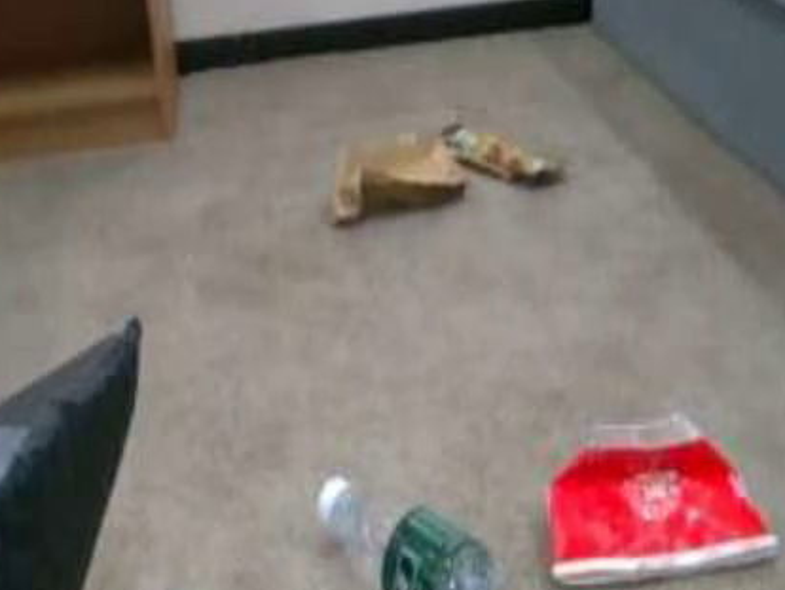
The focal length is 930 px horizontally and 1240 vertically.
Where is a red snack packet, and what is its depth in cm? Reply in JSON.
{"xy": [653, 507], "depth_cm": 70.9}
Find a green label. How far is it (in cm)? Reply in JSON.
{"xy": [425, 545], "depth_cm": 63.9}
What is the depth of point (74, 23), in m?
1.689
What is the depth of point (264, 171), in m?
1.375
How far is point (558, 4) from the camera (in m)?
1.893
